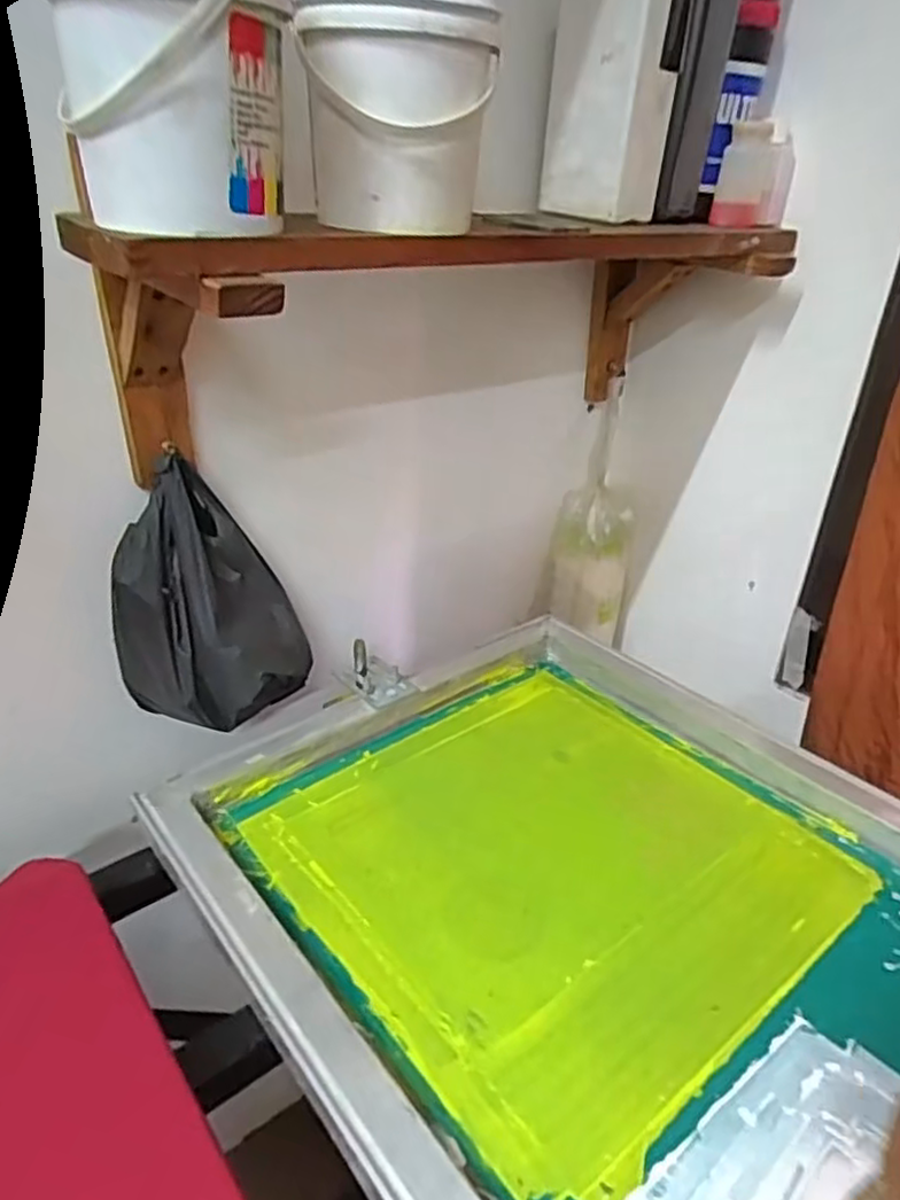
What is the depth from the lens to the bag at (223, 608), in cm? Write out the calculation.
Edge pixels: (157, 468), (303, 687)
Actual size across the view ~ 22.6 cm
Size in pixels = sqrt((303 - 157)**2 + (687 - 468)**2) = 263 px
Focal length ~ 760 px
Depth = focal length * actual size / size in pixels = 760 * 22.6 / 263 = 65.3 cm
